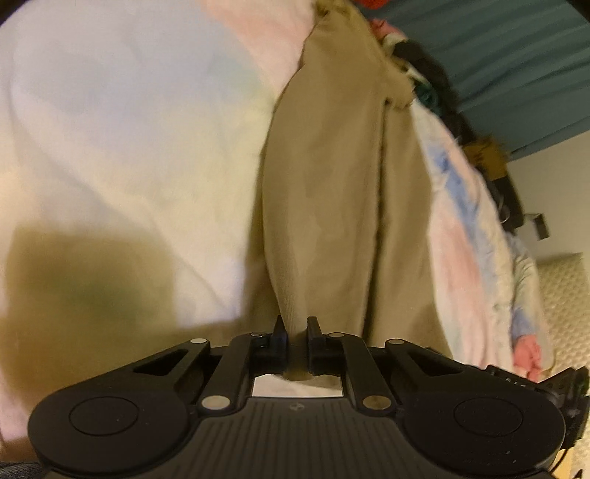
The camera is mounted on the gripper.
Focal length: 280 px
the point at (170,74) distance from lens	12.6 centimetres
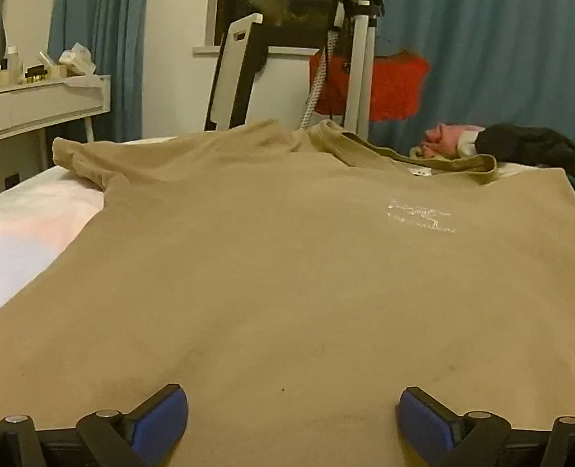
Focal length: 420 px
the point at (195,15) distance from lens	157.4 centimetres
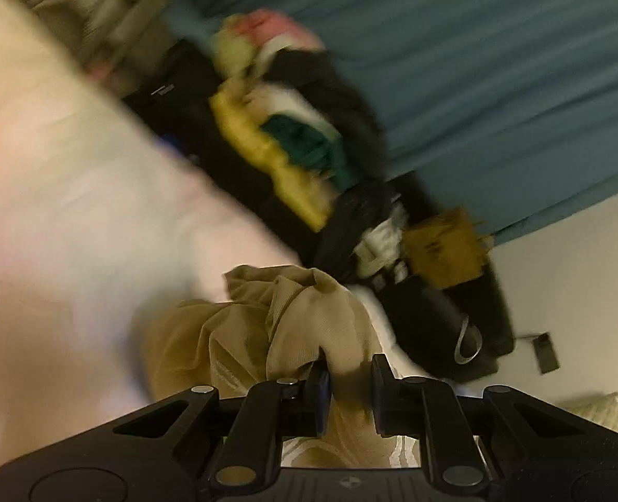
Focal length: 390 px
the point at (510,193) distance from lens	163.7 centimetres
